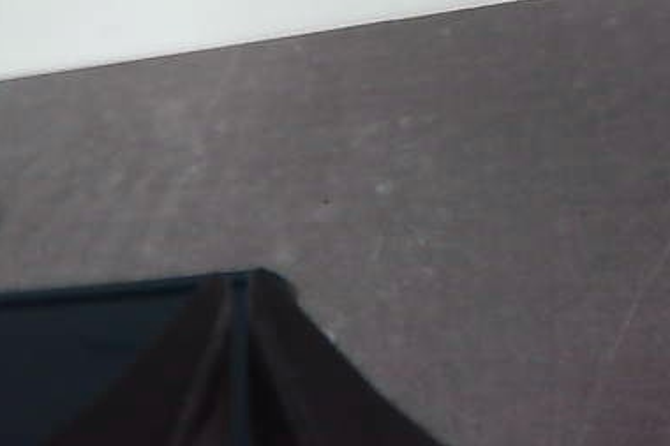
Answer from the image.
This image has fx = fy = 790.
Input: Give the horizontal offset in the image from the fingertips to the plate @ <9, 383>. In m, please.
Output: Left: 0.129 m.
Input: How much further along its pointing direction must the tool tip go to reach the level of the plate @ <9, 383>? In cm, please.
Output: Approx. 26.5 cm.
